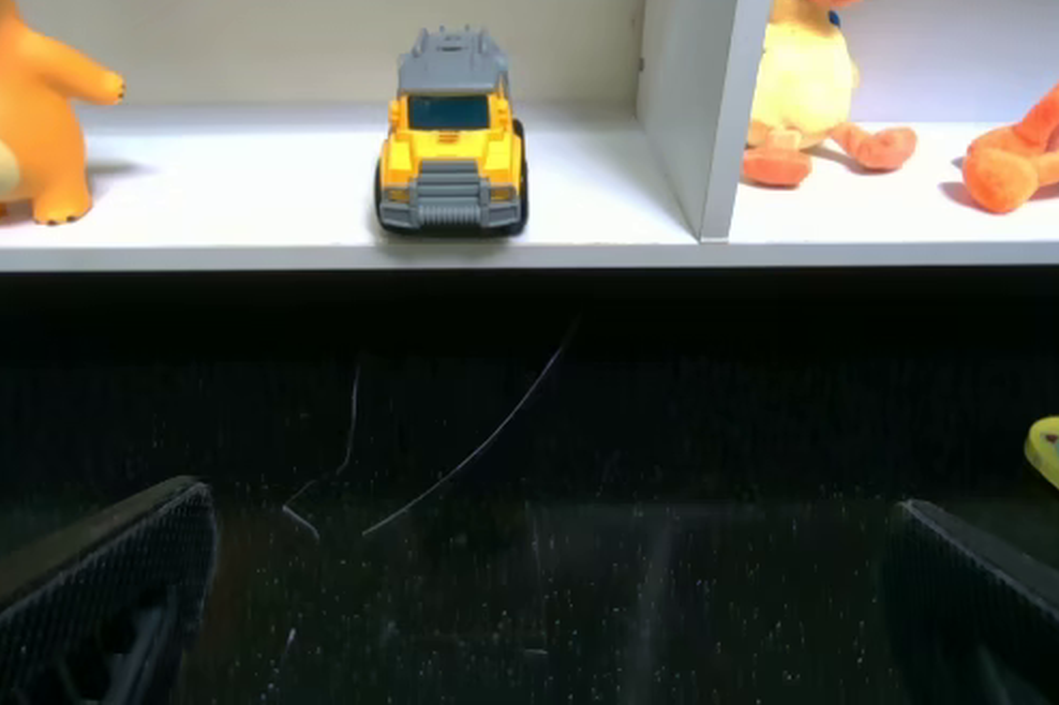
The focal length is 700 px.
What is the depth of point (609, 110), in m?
0.436
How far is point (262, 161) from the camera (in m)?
0.373
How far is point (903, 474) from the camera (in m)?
0.307
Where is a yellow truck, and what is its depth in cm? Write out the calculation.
Position in the image: (451, 131)
Opposite edges: (389, 132), (521, 132)
Apparent size = 521 - 389 = 132 px
Physical size: about 5.4 cm
Distance = focal length * physical size / apparent size = 700 * 5.4 / 132 = 28.6 cm
